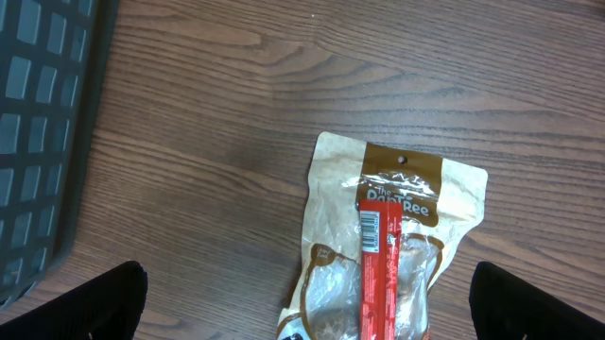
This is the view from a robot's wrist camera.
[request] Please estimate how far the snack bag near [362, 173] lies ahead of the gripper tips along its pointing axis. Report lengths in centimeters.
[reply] 16.5 cm along the approach axis.
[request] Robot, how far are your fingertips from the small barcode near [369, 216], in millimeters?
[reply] About 165 mm.
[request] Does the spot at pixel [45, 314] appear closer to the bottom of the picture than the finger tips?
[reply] Yes.
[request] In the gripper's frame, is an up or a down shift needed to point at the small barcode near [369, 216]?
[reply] Move the gripper down.
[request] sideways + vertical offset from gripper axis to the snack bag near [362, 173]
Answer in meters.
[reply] Move the gripper 0.051 m to the right and 0.046 m down.
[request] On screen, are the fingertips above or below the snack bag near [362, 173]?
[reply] In the shot, the fingertips are below the snack bag near [362, 173].
